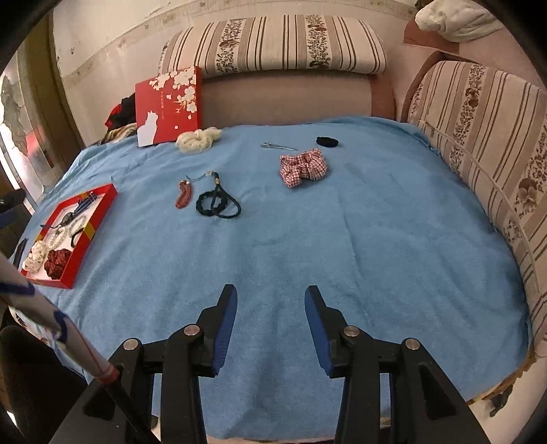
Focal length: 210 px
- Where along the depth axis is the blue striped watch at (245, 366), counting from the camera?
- I don't see a blue striped watch.
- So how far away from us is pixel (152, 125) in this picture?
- 53 cm
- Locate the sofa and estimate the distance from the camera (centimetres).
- (291, 92), 53 cm
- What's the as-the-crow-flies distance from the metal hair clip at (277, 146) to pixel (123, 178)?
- 40 cm
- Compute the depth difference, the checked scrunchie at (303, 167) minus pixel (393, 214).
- 5 cm
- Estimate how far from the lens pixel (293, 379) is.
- 16 cm
